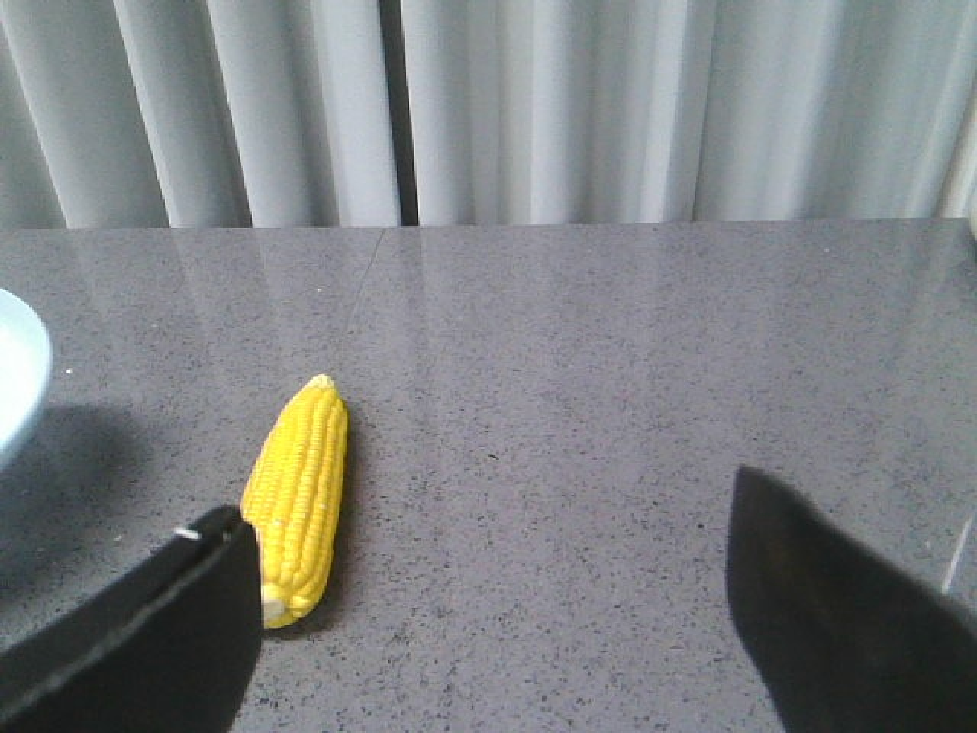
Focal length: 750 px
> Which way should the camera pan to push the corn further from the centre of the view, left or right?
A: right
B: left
A
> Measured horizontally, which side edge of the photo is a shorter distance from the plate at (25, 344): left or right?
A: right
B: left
B
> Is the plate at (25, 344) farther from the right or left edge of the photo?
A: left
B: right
B
